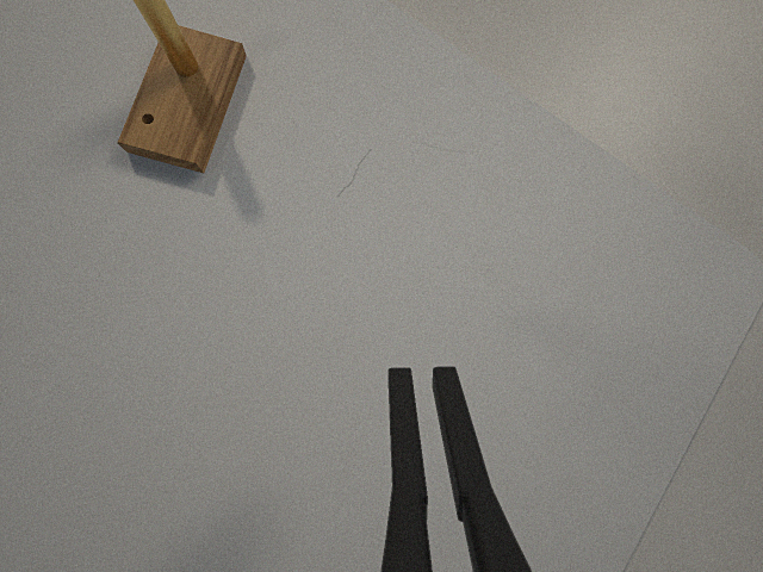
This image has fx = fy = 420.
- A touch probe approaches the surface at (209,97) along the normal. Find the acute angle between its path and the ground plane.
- 90°
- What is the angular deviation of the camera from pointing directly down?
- 10°
